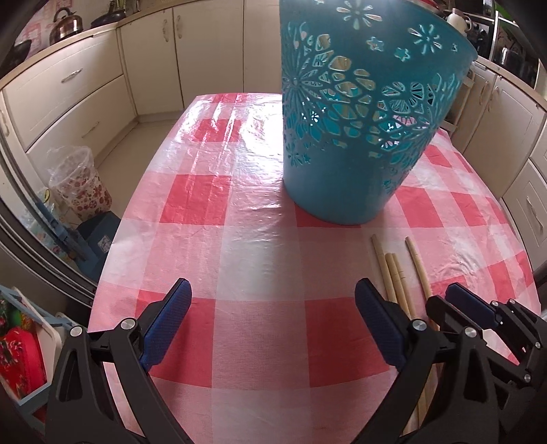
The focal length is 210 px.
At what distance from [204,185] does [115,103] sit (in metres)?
1.246

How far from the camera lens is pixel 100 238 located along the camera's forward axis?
1.941ft

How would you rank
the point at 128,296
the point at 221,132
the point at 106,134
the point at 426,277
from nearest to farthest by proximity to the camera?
the point at 128,296 < the point at 426,277 < the point at 221,132 < the point at 106,134

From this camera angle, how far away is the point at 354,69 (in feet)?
0.225

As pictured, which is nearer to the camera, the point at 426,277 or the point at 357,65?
the point at 357,65

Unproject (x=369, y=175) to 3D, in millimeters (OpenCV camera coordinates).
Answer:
(59, -28, 115)

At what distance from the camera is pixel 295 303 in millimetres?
124

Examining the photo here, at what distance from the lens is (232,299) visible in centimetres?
12.3

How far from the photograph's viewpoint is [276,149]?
0.217 meters

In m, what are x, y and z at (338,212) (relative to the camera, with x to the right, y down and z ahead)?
(0.049, -0.007, 0.151)

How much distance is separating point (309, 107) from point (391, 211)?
0.428ft

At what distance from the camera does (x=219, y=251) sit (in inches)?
5.58

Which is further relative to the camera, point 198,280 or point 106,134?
point 106,134

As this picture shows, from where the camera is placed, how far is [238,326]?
0.369ft

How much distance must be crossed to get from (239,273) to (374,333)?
0.090 meters

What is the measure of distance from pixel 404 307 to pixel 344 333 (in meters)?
0.051

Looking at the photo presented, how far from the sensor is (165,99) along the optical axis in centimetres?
98.6
